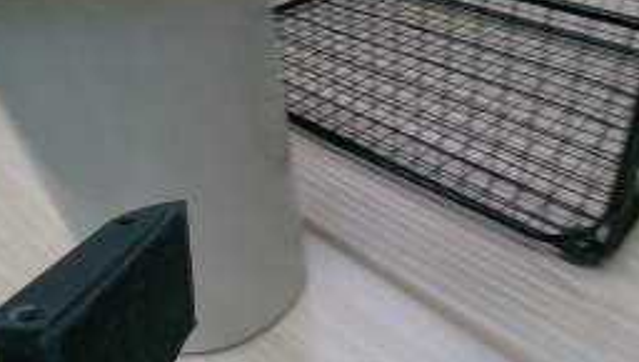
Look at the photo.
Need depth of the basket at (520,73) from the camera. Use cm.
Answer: 34.3 cm
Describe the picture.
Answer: A close-up shows a smooth grey-beige container beside a black wire mesh basket on a pale wood-look surface, with a dark gripper finger at the lower left.
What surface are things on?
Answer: They are on a pale surface with a wood-grain look.
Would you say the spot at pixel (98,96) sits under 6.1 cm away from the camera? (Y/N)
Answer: N
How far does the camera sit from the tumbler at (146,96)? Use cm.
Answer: 14.0 cm
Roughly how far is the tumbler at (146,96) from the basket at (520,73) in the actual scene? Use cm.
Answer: 27.2 cm
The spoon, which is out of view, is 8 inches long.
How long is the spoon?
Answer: 8 inches
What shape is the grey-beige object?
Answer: Round, like a cylinder
